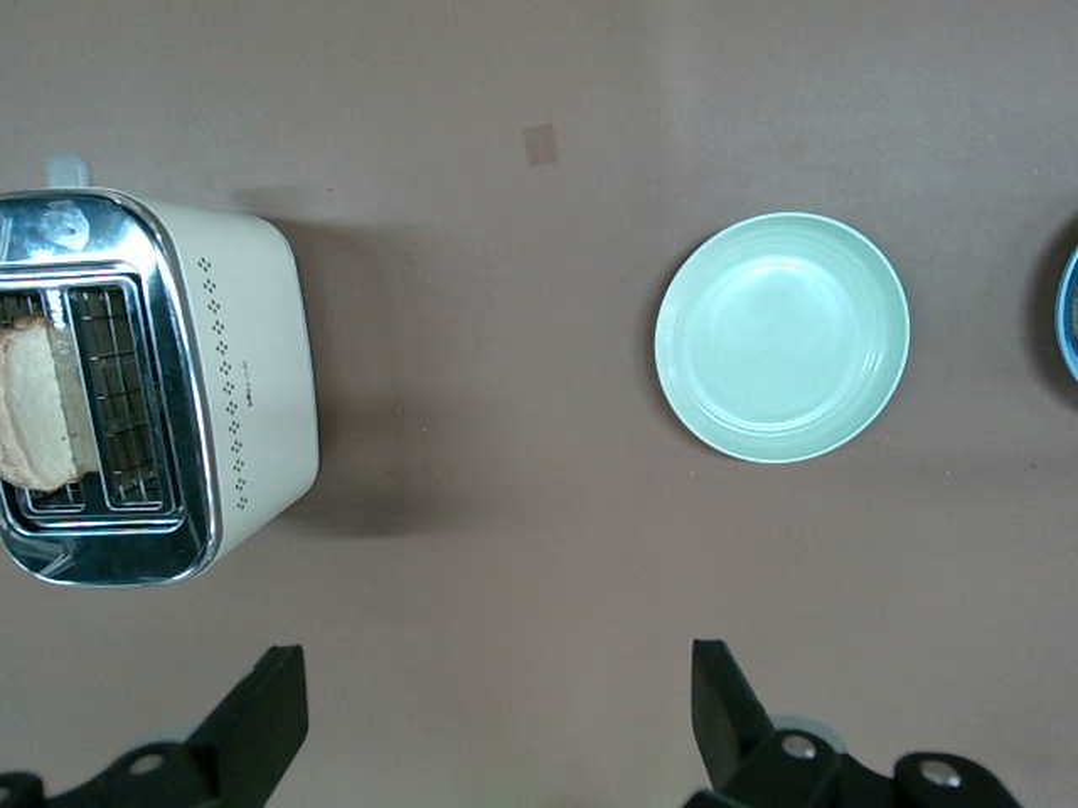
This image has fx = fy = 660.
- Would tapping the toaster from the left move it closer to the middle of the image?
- yes
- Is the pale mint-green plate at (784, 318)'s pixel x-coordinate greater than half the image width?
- yes
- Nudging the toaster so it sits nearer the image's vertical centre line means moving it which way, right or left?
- right
